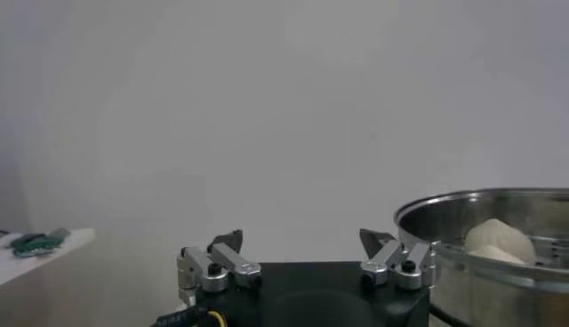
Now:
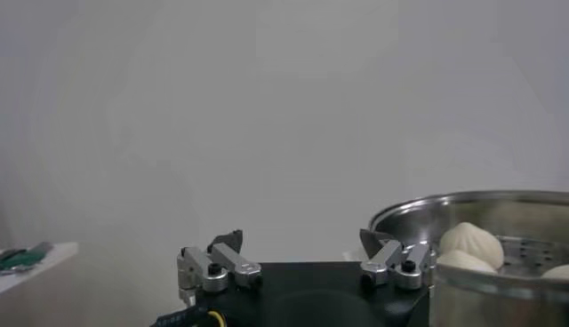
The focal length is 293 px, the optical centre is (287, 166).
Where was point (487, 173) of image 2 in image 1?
[512, 172]
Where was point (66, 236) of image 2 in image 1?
[82, 223]
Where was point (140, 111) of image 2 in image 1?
[158, 100]
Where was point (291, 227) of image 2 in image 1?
[306, 221]
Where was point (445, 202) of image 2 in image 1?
[473, 198]
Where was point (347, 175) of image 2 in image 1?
[365, 170]
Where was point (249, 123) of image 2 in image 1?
[267, 114]
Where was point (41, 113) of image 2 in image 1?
[61, 100]
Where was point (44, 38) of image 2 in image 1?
[65, 26]
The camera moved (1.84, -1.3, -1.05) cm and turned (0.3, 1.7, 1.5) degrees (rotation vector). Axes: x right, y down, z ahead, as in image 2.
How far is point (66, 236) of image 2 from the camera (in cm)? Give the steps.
Match in image 1: (82, 223)
Lens distortion: small
Without the rotation = (82, 223) rotated by (-0.3, -1.7, -1.5) degrees = (70, 231)
Parallax in y = 231 - 236 = -5 px, too small to triangulate
Depth ≈ 67.0 cm
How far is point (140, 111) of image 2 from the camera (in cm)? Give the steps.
Match in image 1: (158, 100)
Lens distortion: small
Without the rotation = (158, 100) rotated by (-0.3, -1.7, -1.5) degrees = (146, 104)
Parallax in y = 104 - 111 = -7 px, too small to triangulate
Depth ≈ 64.4 cm
